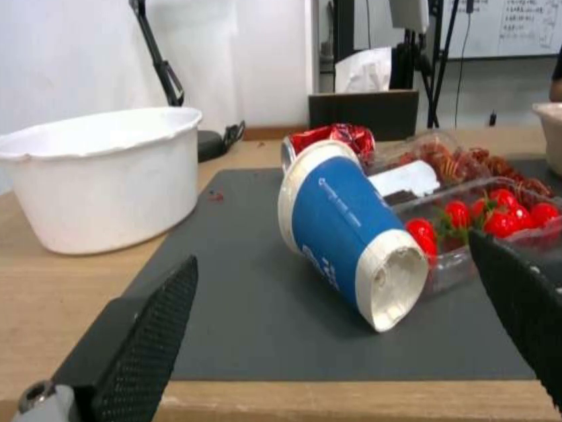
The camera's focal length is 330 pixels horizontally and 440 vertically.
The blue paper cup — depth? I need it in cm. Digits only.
24.3
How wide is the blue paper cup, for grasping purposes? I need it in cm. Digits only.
6.8
